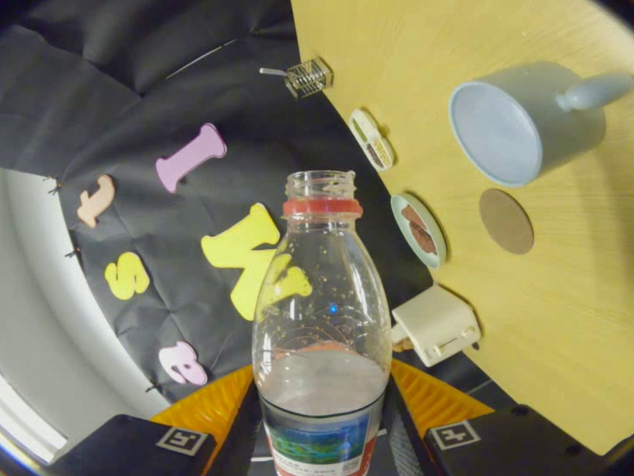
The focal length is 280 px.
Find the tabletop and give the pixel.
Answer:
[585, 345]

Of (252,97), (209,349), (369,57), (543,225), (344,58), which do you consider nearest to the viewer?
(543,225)

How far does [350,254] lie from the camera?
0.099m

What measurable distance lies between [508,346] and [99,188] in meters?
1.562

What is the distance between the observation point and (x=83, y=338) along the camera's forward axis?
1.264 m

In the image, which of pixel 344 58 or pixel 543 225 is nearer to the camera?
pixel 543 225

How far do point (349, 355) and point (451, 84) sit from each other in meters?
0.286

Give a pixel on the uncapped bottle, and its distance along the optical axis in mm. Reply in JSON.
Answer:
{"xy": [321, 336], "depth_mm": 89}

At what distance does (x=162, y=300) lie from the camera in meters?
1.002

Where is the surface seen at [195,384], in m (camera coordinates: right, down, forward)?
(-0.554, 0.748, 1.026)

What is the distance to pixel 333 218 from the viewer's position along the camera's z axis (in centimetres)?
10.0

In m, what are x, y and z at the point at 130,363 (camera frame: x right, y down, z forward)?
(-1.078, 0.807, 1.204)

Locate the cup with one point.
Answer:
[520,125]

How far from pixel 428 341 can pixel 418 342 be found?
2.3cm

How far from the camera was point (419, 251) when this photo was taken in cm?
60.4

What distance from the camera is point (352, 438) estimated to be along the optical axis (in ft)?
0.278

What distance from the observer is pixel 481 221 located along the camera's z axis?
0.336 metres

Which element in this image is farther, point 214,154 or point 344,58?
point 214,154

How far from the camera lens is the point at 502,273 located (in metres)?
0.339

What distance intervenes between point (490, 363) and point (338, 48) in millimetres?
863
